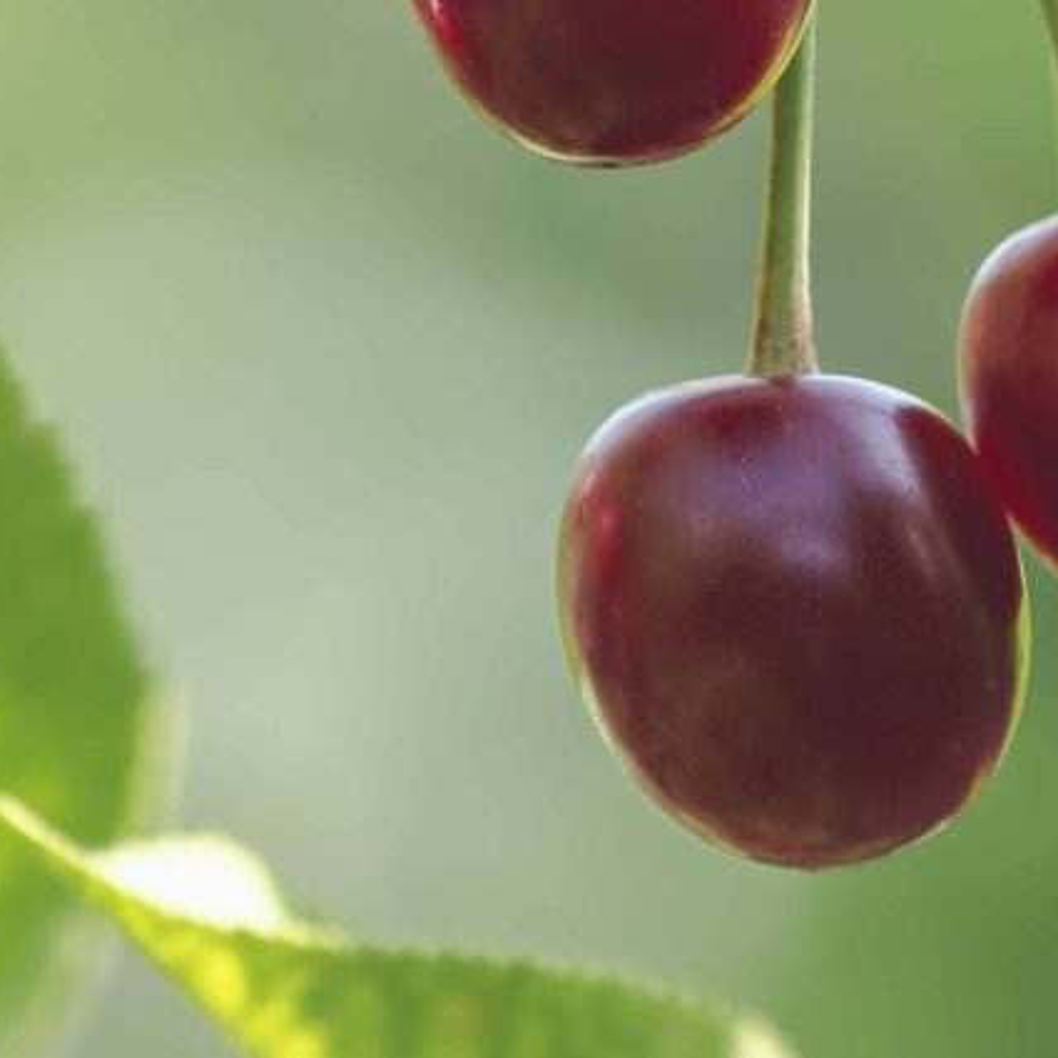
**In the real world, how wide is the dark red cherry near (792, 611)? Reply in plain English.**
The real-world width of the dark red cherry near (792, 611) is close to 0.9 inches.

**Give me the range from the camera to the dark red cherry near (792, 611). Reply in plain English.**
The camera is separated from the dark red cherry near (792, 611) by 8.0 inches.

**What's the camera's distance to the cherry stem near (787, 232)? Reply in plain English.**
The cherry stem near (787, 232) lies at roughly 8.3 inches from the camera.

